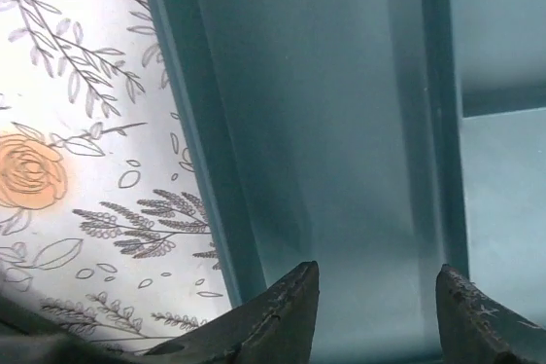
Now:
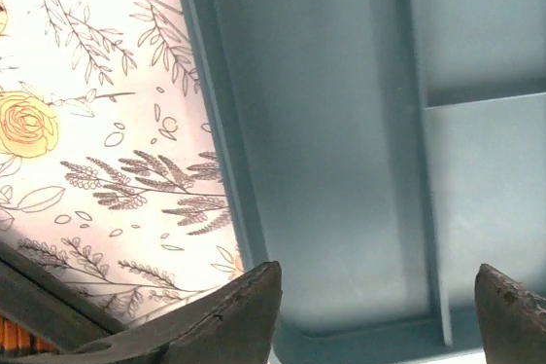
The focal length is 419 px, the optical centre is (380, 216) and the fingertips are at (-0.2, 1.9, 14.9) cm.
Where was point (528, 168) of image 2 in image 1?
out of view
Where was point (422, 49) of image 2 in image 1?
[458, 47]
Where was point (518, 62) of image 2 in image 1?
out of view
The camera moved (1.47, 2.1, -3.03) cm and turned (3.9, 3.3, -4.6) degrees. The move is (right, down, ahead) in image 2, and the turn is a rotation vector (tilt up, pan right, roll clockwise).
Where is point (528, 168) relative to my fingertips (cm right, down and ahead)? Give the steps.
Match in image 1: out of view, so can't triangulate
Estimated depth ≈ 19.3 cm
Right of the camera = (x − centre x) × depth ÷ focal length = (528 − 380) × 19.3 ÷ 419 = 6.8 cm
Down from the camera = (y − centre y) × depth ÷ focal length = (168 − 216) × 19.3 ÷ 419 = -2.2 cm
From the fingertips = (right, down, depth) − fingertips = (6.8, -2.2, 19.3) − (-0.2, 1.9, 14.9) = (7.0, -4.1, 4.4) cm
Would closing now pinch that exact spot? no
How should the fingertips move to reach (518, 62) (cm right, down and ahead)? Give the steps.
Match in image 1: out of view, so can't triangulate
Estimated depth ≈ 18.0 cm
Right of the camera = (x − centre x) × depth ÷ focal length = (518 − 380) × 18.0 ÷ 419 = 5.9 cm
Down from the camera = (y − centre y) × depth ÷ focal length = (62 − 216) × 18.0 ÷ 419 = -6.6 cm
From the fingertips = (right, down, depth) − fingertips = (5.9, -6.6, 18.0) − (-0.2, 1.9, 14.9) = (6.1, -8.5, 3.1) cm
Would closing now pinch that exact spot? no
